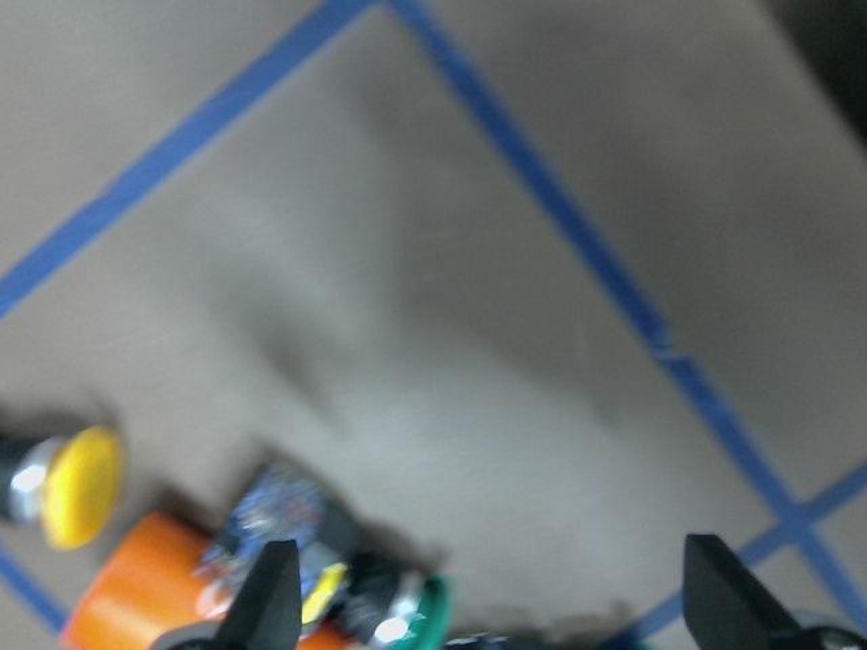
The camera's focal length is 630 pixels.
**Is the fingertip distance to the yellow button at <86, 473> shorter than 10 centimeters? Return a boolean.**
False

